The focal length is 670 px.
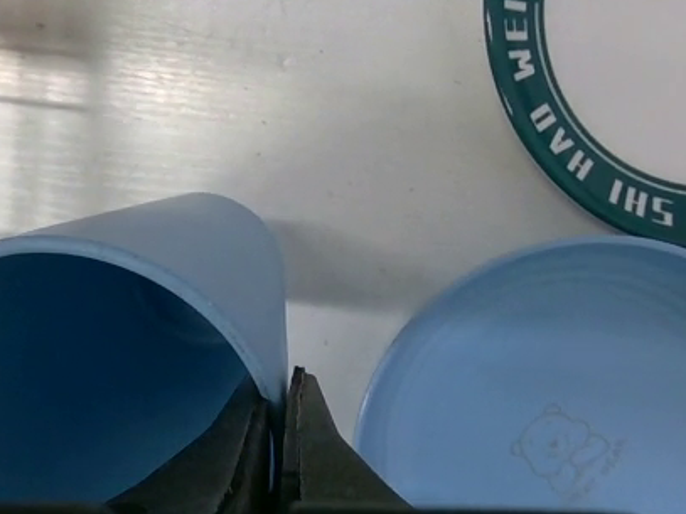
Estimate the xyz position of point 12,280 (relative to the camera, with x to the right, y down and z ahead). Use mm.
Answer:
(-81, 6, 157)

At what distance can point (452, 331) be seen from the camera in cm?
29.3

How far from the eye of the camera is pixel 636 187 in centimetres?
28.5

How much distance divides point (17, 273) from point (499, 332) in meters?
0.204

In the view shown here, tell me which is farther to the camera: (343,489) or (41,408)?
(41,408)

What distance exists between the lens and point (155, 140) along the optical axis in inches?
11.63

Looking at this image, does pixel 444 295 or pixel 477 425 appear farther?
pixel 477 425

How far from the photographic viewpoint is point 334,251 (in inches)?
11.81

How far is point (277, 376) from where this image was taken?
0.128m

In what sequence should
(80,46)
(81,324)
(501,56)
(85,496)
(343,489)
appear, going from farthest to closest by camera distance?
(80,46), (501,56), (81,324), (85,496), (343,489)

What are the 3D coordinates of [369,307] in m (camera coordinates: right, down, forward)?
(0.012, 0.023, 0.302)

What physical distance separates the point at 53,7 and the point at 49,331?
0.175 meters

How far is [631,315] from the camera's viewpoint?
291mm

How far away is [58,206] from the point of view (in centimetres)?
29.9

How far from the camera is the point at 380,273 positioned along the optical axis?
0.301m

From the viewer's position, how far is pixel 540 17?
0.280m

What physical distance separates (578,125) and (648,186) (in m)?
0.039

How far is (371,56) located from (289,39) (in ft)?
0.119

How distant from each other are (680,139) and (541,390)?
12.1 centimetres

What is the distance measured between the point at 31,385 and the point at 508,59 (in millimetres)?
213

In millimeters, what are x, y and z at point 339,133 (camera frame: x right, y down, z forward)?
(-2, -53, 295)

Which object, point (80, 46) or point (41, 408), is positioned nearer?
point (41, 408)

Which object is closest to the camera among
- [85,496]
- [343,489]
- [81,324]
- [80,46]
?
[343,489]
